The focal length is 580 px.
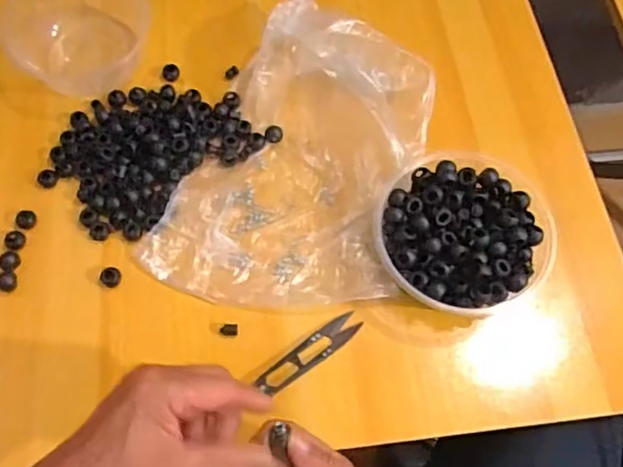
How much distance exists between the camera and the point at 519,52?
0.617 meters

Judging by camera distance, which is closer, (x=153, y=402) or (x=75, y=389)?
(x=153, y=402)

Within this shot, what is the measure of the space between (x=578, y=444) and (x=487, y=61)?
376 mm

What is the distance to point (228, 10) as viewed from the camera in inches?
24.99

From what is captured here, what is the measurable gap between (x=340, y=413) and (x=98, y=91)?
0.391m

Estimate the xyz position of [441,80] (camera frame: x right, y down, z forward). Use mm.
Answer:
(135, -160, 612)

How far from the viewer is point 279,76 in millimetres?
558

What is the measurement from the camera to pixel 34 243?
1.704ft

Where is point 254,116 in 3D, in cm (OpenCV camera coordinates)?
(-5.6, -11.4, 56.6)

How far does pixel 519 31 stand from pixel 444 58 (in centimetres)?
8.5

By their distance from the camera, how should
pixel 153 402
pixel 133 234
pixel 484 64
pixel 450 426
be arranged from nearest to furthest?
pixel 153 402 → pixel 450 426 → pixel 133 234 → pixel 484 64

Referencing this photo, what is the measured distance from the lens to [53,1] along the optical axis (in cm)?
60.9

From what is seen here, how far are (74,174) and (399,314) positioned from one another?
0.325m

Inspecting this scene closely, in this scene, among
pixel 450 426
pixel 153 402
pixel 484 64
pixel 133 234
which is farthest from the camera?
pixel 484 64

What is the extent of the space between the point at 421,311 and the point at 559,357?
0.118 meters

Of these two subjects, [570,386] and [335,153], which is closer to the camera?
[570,386]

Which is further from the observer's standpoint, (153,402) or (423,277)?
(423,277)

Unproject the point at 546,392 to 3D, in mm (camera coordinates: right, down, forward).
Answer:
(191, 129, 487)

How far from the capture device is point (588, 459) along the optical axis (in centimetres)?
48.5

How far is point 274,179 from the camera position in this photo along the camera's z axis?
1.811 feet

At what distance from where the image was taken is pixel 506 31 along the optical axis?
625 millimetres

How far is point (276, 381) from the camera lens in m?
0.479

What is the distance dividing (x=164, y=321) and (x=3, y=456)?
158 mm
